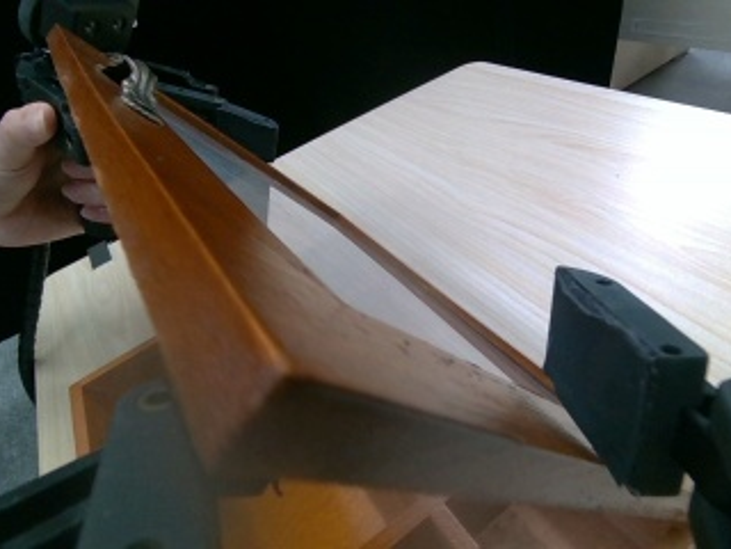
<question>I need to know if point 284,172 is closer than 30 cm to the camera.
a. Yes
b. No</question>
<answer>b</answer>
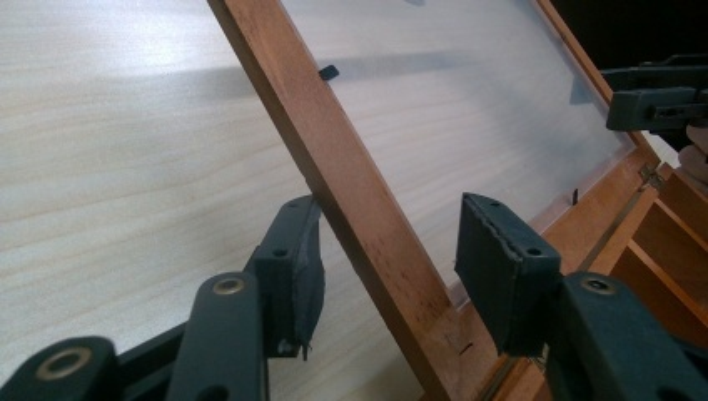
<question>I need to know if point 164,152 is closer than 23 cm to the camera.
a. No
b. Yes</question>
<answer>b</answer>
